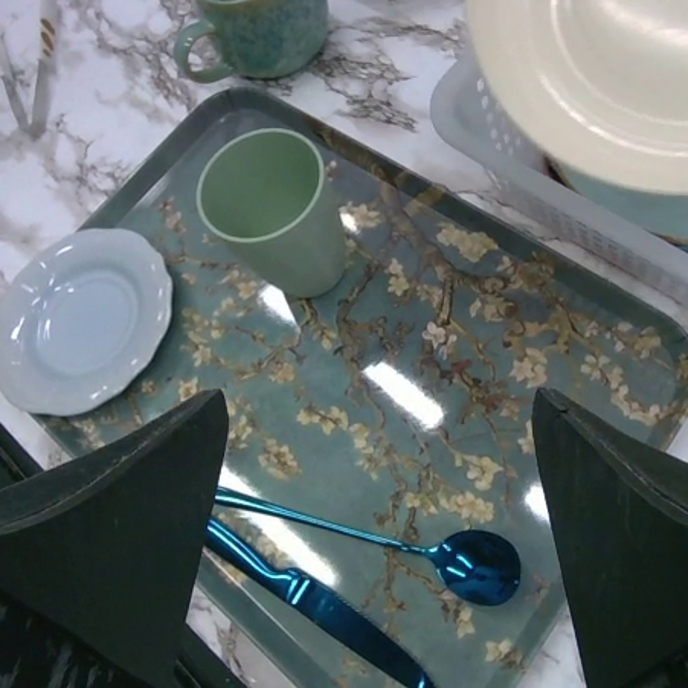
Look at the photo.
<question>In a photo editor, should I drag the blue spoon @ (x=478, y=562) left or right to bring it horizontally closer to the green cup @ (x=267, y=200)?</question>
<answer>left</answer>
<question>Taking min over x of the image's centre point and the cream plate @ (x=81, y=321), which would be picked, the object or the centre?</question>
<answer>the object</answer>
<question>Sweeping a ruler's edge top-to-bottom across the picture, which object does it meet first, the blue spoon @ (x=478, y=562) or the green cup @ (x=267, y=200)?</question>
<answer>the green cup</answer>
